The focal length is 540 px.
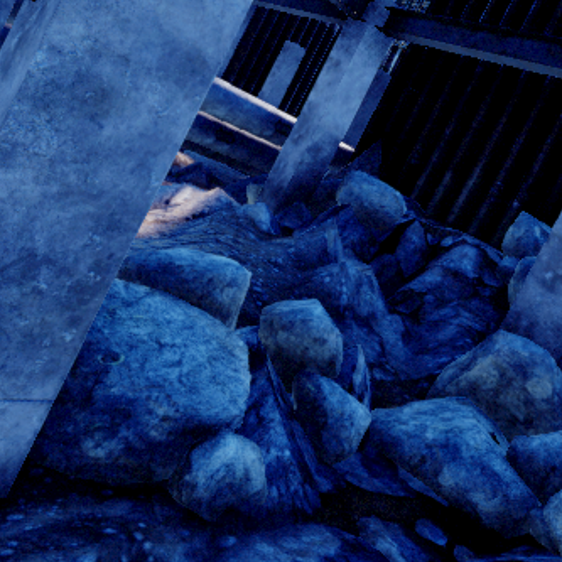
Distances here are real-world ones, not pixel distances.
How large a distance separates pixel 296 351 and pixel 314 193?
5581 mm

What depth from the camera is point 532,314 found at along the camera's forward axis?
17.7 feet

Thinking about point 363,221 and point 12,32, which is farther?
point 363,221

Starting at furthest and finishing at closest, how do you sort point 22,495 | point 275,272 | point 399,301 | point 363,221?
point 363,221 → point 399,301 → point 275,272 → point 22,495

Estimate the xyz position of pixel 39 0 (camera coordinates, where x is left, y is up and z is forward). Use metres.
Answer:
(0.90, 1.06, 2.01)

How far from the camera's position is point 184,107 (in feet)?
7.09

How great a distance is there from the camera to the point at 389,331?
5732 millimetres

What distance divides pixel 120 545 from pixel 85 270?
1.05 meters

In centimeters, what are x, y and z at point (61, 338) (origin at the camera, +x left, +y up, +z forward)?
(87, -20, 244)

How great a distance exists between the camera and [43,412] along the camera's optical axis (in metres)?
2.58

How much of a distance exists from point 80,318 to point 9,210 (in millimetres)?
559

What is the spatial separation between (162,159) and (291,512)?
1882 millimetres

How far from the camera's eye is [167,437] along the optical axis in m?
2.90

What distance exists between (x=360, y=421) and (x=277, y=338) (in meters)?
0.79

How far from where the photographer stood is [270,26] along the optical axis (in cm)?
2129

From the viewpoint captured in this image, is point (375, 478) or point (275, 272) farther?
point (275, 272)

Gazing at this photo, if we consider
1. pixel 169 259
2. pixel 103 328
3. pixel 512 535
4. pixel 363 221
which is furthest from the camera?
pixel 363 221

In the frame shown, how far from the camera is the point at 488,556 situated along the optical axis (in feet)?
10.3

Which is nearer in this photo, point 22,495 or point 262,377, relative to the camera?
point 22,495

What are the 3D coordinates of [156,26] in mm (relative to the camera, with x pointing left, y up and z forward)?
(462, 950, 1947)

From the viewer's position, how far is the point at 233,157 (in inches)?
443

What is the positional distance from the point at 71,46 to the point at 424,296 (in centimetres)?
536

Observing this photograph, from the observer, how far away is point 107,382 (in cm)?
291
